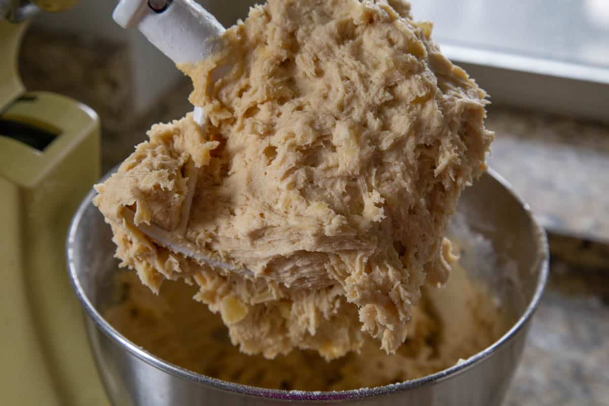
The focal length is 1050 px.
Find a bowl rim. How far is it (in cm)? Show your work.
Location: (314, 395)
Edge pixels: (102, 329), (530, 318)
Size in the image = sqrt((530 - 102)^2 + (329 - 318)^2) = 428 px
True size: about 19.5 cm
Distance from the camera = focal length * true size / size in the image = 1050 * 19.5 / 428 = 47.8 cm
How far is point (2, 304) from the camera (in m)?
0.56
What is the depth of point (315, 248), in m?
0.46
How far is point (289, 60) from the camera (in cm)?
48.4
